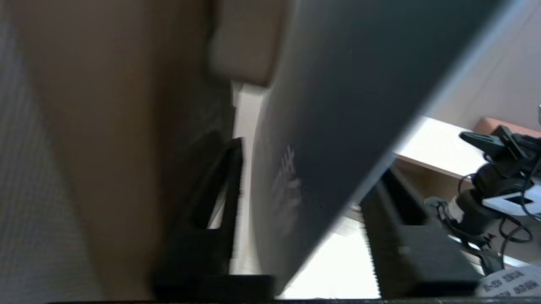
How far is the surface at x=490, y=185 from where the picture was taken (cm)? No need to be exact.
53cm
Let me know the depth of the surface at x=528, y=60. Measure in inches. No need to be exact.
45in
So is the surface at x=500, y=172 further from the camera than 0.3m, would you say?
yep
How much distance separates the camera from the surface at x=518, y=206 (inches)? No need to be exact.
21in
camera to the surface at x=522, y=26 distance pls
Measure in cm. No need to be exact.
109cm
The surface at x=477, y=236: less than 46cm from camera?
nope
